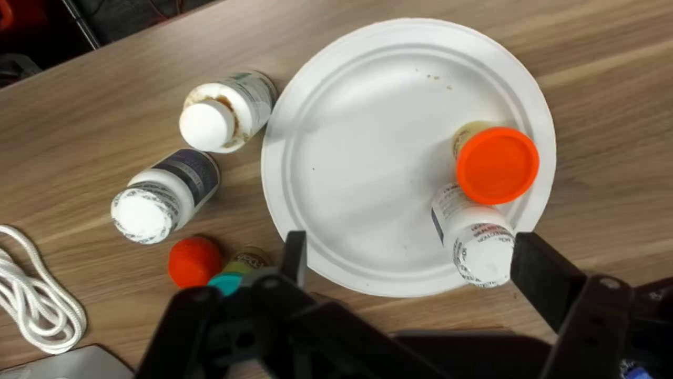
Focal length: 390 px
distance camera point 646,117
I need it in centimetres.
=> 28
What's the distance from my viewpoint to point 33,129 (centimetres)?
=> 32
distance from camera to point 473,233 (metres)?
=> 0.24
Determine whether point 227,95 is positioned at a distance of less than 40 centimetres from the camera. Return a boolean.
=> True
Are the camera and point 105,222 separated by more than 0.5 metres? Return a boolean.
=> False
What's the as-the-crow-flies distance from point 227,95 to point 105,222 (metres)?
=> 0.21
